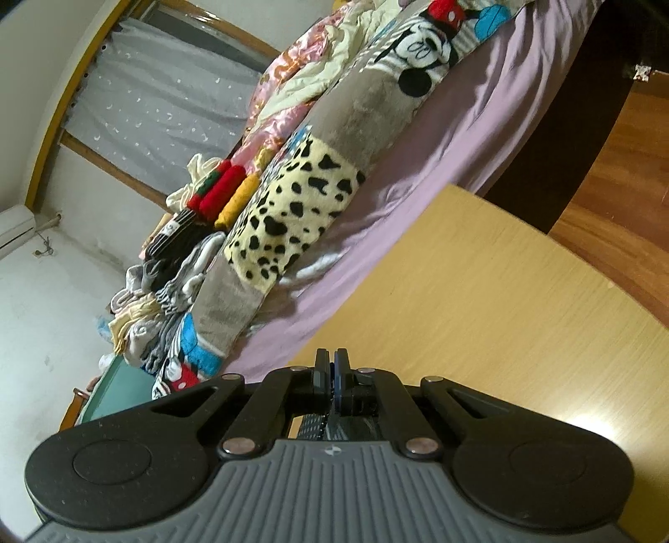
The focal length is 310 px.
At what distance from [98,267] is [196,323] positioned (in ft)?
7.77

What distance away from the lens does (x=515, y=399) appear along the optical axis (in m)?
0.20

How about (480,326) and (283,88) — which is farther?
(283,88)

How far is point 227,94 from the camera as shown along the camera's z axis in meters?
1.86

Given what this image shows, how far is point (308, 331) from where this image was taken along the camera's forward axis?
0.59 metres

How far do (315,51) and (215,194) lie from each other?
847 millimetres

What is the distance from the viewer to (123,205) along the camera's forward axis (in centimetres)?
217.6

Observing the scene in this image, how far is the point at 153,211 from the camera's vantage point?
2248 millimetres

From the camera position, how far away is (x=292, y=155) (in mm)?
597

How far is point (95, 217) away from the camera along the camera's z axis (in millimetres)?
2177

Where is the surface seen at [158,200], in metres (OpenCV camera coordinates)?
(-1.386, -0.670, 2.197)

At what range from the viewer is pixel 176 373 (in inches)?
25.89

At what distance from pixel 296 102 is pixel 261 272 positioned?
3.099 ft

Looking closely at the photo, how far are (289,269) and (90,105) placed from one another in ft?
8.60

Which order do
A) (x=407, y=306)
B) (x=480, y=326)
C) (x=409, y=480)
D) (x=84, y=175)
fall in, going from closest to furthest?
(x=409, y=480)
(x=480, y=326)
(x=407, y=306)
(x=84, y=175)

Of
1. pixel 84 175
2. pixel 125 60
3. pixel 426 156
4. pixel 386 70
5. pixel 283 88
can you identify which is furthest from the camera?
pixel 84 175

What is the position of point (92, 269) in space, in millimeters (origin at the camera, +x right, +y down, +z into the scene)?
(-2047, -117, 2118)

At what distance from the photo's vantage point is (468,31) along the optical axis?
1.323 feet

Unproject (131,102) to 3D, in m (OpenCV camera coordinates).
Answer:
(-1.543, -1.409, 1.758)

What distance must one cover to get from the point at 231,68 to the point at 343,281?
2076 millimetres

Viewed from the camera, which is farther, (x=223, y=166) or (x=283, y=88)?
(x=283, y=88)

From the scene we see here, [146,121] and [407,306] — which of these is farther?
[146,121]

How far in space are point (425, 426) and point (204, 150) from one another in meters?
2.44
